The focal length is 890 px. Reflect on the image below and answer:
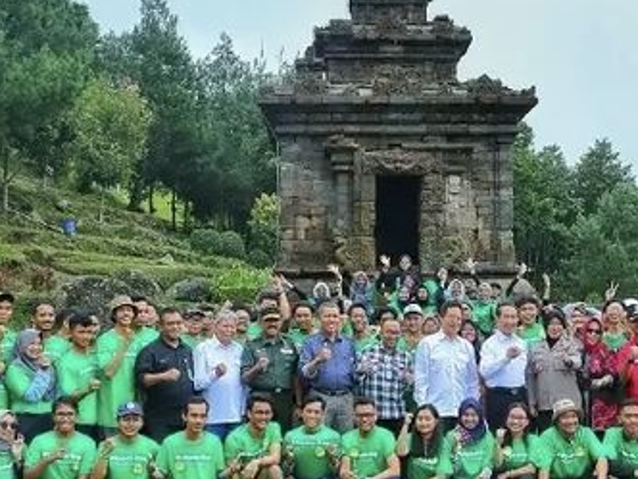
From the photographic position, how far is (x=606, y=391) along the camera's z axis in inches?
302

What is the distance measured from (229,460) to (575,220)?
35516 millimetres

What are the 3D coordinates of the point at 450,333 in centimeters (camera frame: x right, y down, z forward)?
(114, 82, 759)

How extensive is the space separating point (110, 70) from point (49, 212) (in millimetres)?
16169

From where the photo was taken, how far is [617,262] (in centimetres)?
3317

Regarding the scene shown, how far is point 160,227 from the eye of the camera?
4074cm

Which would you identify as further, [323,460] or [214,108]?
[214,108]

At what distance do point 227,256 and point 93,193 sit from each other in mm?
10373

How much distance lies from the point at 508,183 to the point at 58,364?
41.1 feet

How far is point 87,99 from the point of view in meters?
38.4

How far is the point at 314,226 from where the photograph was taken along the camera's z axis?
59.1 feet

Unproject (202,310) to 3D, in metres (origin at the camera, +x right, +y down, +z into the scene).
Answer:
(-1.06, 0.66, 8.12)

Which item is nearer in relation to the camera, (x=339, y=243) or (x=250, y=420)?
(x=250, y=420)

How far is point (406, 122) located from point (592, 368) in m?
10.8

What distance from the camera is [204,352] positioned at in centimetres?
745

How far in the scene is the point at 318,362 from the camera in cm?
751

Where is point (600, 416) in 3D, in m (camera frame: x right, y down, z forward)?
(2.47, 1.55, 7.63)

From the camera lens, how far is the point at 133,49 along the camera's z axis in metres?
47.2

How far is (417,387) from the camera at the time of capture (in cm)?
756

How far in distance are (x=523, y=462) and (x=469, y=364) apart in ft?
3.21

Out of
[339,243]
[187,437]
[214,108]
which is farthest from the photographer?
[214,108]

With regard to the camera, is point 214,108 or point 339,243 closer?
point 339,243

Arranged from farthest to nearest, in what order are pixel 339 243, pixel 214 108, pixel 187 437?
1. pixel 214 108
2. pixel 339 243
3. pixel 187 437
